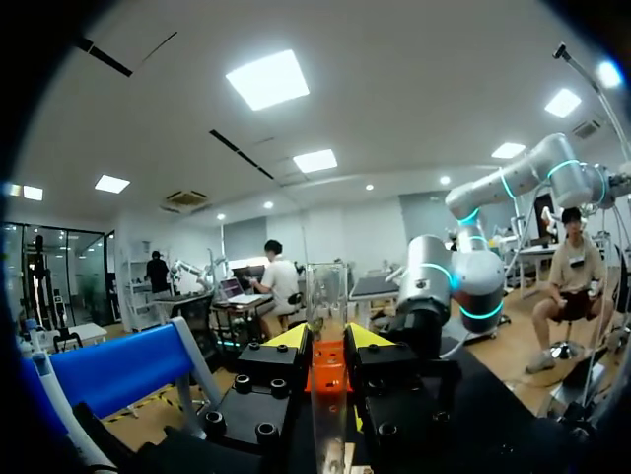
- the spot at pixel <249, 148> or the spot at pixel <459, 163> nearer camera: the spot at pixel <249, 148>
- the spot at pixel <458, 390> depth value: 0.31 meters
- 3D distance between the spot at pixel <458, 390> and the spot at pixel <459, 163>: 4.44 meters
- viewer distance to the spot at pixel <401, 195>: 5.22 meters
